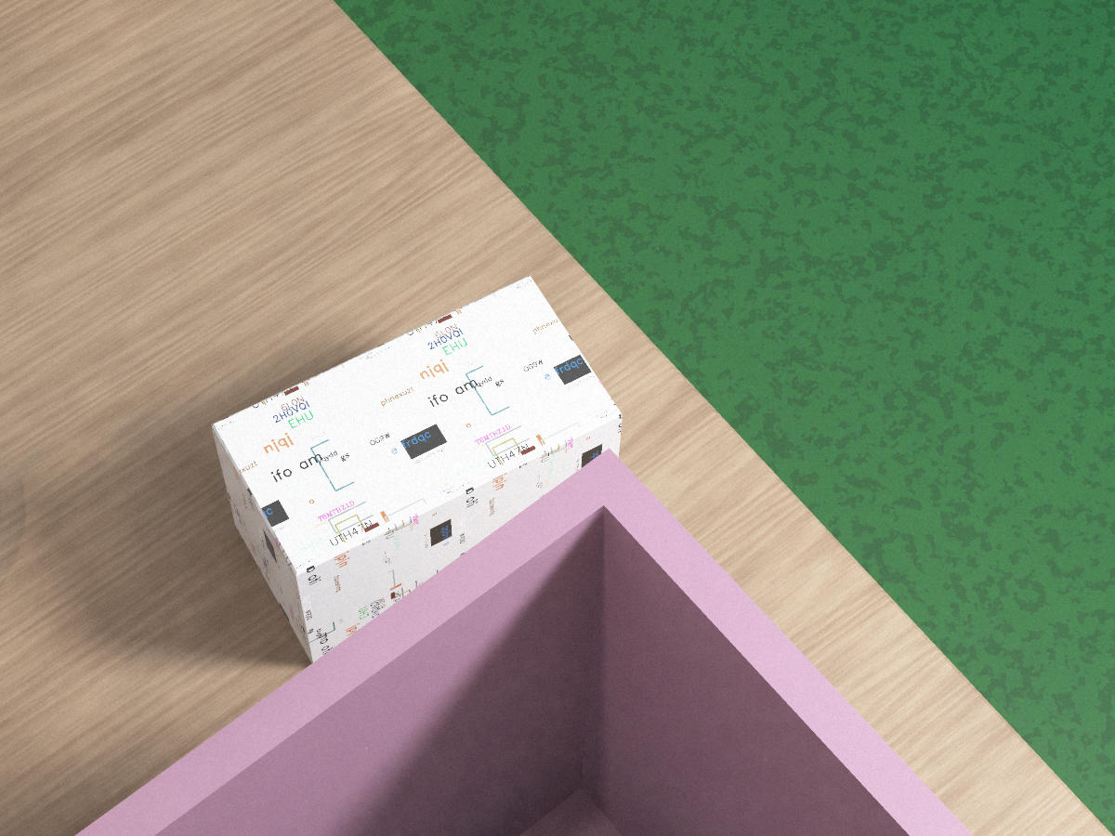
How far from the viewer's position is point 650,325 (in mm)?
1665

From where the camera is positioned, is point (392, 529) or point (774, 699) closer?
point (774, 699)

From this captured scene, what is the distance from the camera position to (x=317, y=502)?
74.3cm

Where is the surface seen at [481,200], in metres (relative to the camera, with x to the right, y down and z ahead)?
(-0.030, -0.087, 0.897)

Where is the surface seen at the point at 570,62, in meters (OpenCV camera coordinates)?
(0.011, -0.281, 1.781)

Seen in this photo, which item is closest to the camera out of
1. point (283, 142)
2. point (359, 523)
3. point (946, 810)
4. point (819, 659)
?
point (946, 810)

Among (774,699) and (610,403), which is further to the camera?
(610,403)

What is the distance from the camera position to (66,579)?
0.814 metres

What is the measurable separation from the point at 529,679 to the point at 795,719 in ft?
0.363

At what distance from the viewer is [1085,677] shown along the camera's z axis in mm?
1536

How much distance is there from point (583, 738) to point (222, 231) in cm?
27.3

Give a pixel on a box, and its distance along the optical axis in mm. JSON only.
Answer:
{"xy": [409, 457], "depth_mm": 752}

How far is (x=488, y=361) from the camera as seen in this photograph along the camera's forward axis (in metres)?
0.770

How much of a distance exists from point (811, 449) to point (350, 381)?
88.9cm

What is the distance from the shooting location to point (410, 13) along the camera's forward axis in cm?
180.1

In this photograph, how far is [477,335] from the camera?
30.53 inches

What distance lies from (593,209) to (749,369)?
17.9cm

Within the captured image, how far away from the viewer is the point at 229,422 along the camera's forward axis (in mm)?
757
